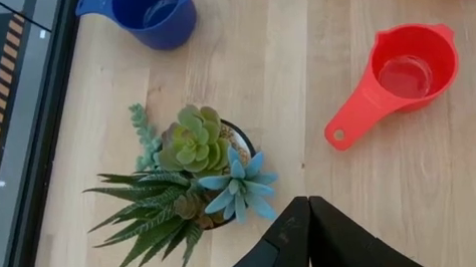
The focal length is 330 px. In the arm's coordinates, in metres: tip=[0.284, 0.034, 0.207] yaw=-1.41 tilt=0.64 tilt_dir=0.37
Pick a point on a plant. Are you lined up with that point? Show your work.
Plant: at (243, 186)
Spot straight below the gripper: (327, 238)
Offset right in the picture ~ -0.061 m
Offset up in the picture ~ 0.037 m
Picture right, in the arm's axes = (cos(yaw), sin(yaw)) = (cos(-1.41), sin(-1.41)) = (0.160, -0.987)
Picture up, in the arm's axes = (-sin(yaw), cos(yaw)) = (0.987, 0.160)
Move = offset right * picture right + offset up * picture up = -0.061 * (0.160, -0.987) + 0.037 * (0.987, 0.160) = (0.027, 0.066) m
New position = tip + move = (0.284, 0.034) + (0.027, 0.066) = (0.311, 0.100) m
Distance to move = sqrt(0.027**2 + 0.066**2) = 0.071 m
Lined up (within 0.02 m)? 0.071 >= 0.02, so no
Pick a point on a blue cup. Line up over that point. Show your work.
Blue cup: at (145, 1)
Spot straight below the gripper: (327, 238)
Offset right in the picture ~ -0.203 m
Offset up in the picture ~ 0.275 m
Picture right, in the arm's axes = (cos(yaw), sin(yaw)) = (cos(-1.41), sin(-1.41)) = (0.160, -0.987)
Picture up, in the arm's axes = (-sin(yaw), cos(yaw)) = (0.987, 0.160)
Move = offset right * picture right + offset up * picture up = -0.203 * (0.160, -0.987) + 0.275 * (0.987, 0.160) = (0.239, 0.244) m
New position = tip + move = (0.284, 0.034) + (0.239, 0.244) = (0.523, 0.278) m
Distance to move = sqrt(0.239**2 + 0.244**2) = 0.342 m
Lined up before the move (within 0.02 m)? 0.342 >= 0.02, so no
